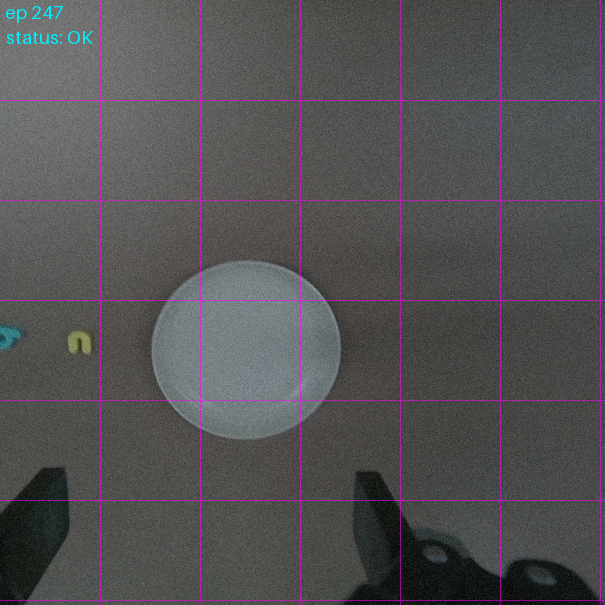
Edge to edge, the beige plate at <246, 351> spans 0.20 meters.
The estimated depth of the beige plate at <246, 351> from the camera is 0.53 meters.
